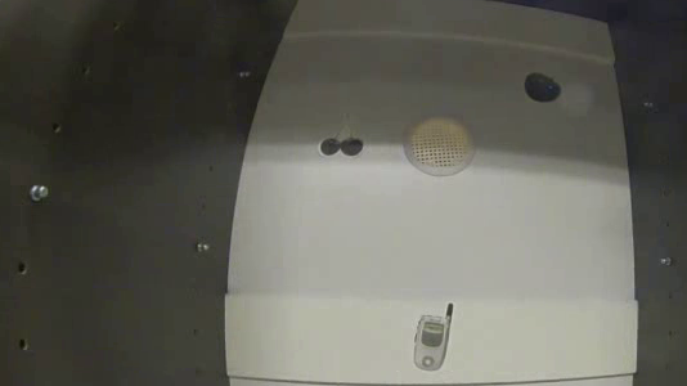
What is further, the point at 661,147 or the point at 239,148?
the point at 239,148

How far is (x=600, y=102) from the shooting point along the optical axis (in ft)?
1.099

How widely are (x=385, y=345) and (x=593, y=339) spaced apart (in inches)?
6.56

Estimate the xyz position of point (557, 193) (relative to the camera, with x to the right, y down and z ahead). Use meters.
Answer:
(0.175, -0.004, 0.308)

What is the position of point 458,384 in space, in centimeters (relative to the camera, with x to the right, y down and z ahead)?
(7.9, 16.1, 26.7)

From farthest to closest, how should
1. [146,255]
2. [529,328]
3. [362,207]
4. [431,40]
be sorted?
[431,40], [362,207], [529,328], [146,255]

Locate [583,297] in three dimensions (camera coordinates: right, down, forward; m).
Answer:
(0.185, 0.090, 0.270)

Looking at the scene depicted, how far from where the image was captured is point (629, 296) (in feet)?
0.858

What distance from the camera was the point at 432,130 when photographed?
34.7cm

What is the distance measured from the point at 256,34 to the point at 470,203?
0.876ft

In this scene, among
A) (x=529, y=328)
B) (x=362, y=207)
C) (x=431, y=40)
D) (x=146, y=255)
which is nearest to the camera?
(x=146, y=255)

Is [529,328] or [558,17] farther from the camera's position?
[558,17]

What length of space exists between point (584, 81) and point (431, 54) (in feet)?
0.503

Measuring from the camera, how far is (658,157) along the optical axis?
251 millimetres

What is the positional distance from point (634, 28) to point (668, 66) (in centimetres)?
8.6

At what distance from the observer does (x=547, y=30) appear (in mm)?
378

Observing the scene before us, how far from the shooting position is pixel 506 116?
1.124 ft

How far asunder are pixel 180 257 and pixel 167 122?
10.1cm

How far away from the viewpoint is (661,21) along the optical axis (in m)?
0.249

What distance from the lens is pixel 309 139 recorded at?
1.190ft

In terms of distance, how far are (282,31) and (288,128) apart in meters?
0.142

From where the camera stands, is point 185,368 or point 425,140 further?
point 425,140

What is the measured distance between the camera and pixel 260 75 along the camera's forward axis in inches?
15.21
